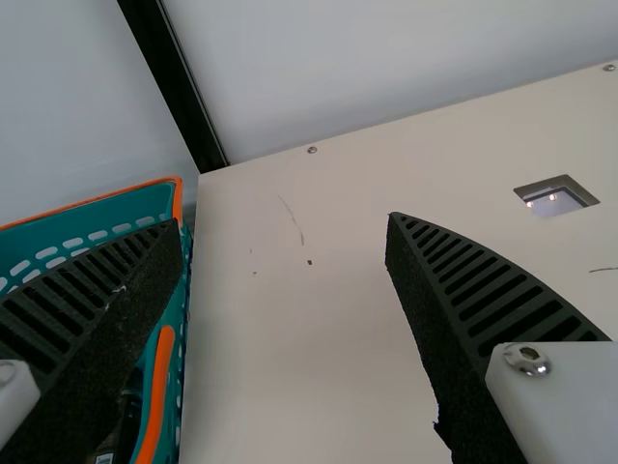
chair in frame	No.
the teal perforated plastic basket seen at (145,199) distance from viewpoint	48.3 cm.
